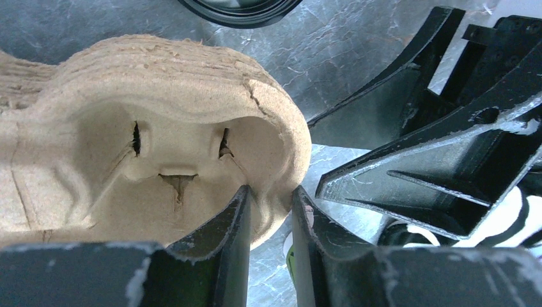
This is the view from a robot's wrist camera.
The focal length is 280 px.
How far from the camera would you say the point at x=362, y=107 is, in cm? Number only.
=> 18.4
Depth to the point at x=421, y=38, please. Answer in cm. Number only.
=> 17.5
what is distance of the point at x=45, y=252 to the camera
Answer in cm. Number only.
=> 3.3
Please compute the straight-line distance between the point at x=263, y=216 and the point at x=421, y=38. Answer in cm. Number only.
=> 14.9
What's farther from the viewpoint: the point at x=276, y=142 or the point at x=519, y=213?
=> point at x=519, y=213
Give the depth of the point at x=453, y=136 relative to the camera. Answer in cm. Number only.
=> 11.9
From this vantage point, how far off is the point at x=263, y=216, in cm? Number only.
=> 13.1
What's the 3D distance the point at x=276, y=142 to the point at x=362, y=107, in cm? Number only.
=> 9.2
